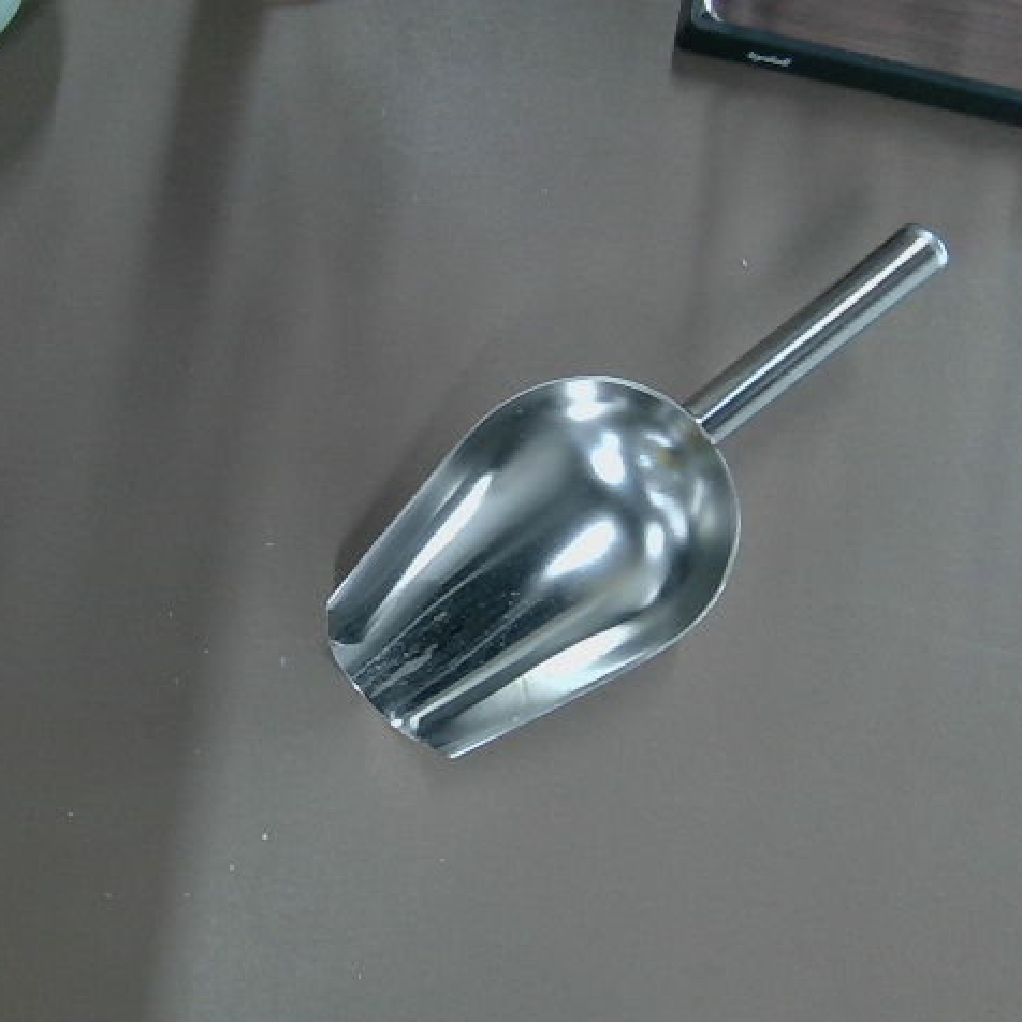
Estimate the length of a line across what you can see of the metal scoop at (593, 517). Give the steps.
Actual span: about 19.8 cm
Edge pixels: (388, 723), (804, 307)
Apparent span = sqrt((804 - 388)^2 + (723 - 307)^2) = 588 px
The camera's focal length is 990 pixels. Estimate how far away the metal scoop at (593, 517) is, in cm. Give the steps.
Distance = focal length * actual span / apparent span = 990 * 19.8 / 588 = 33.3 cm
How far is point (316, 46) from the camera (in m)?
0.36
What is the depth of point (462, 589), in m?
0.34
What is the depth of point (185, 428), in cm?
35.8
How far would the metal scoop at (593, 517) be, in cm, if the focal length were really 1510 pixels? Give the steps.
Distance = focal length * actual span / apparent span = 1510 * 19.8 / 588 = 50.8 cm
